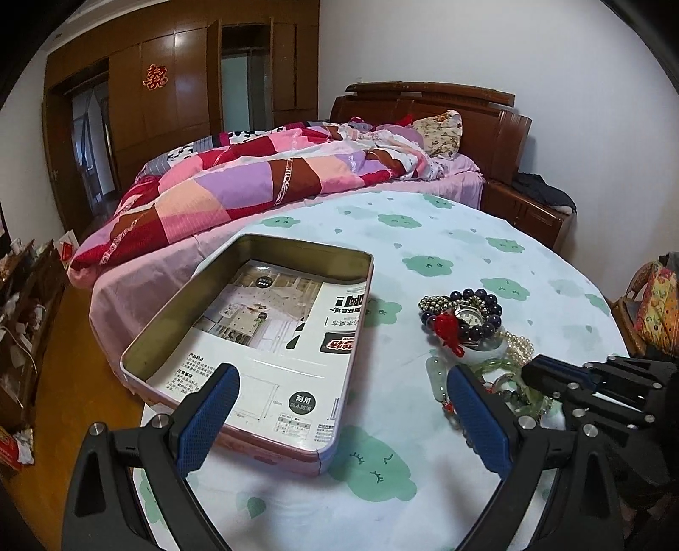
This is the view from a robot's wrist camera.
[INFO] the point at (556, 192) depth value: 107.9cm
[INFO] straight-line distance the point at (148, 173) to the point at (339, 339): 168.9cm
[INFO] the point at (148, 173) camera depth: 114.7cm
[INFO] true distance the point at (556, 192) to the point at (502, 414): 171.2cm
